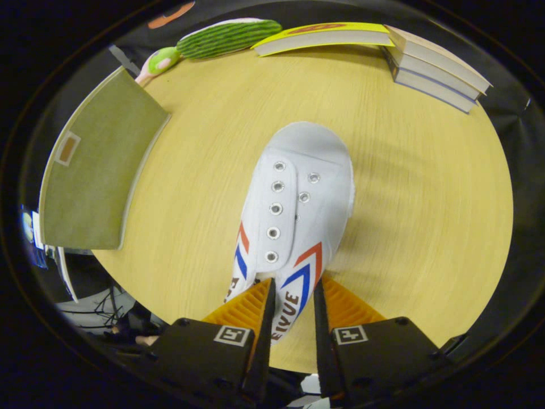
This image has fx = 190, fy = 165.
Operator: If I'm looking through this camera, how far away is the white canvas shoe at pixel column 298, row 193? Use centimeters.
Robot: 12.0
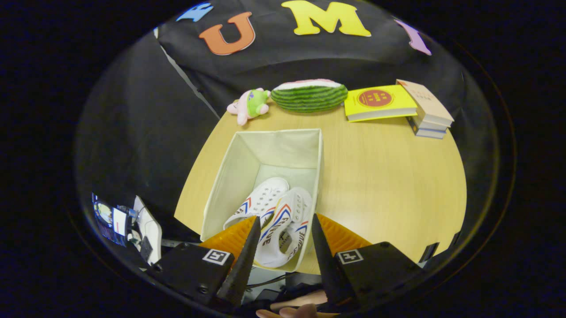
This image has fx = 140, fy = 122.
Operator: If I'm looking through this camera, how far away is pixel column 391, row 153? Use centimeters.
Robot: 21.2
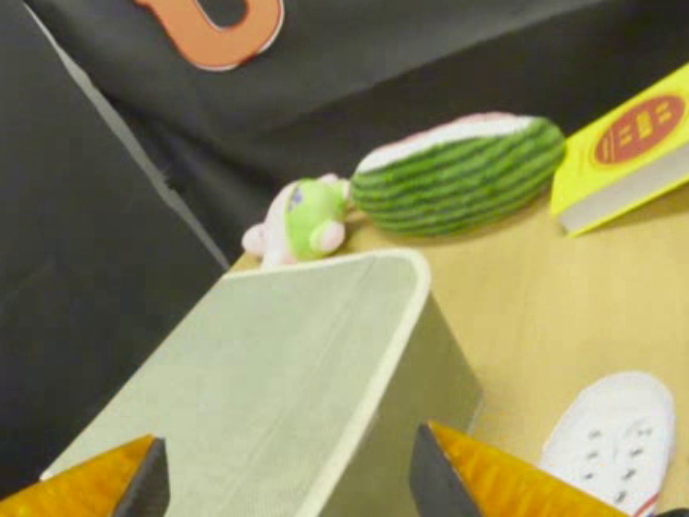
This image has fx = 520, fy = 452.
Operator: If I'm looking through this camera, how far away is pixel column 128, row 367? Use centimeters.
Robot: 121.0
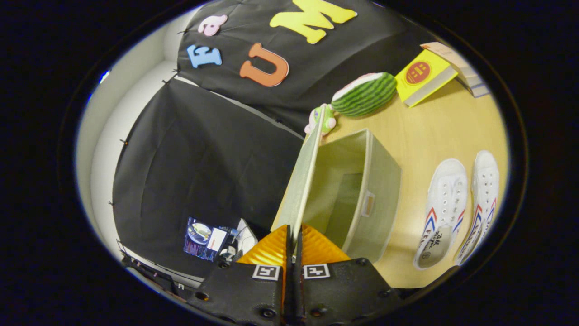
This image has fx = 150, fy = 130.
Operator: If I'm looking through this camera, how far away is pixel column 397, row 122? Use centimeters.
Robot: 36.0
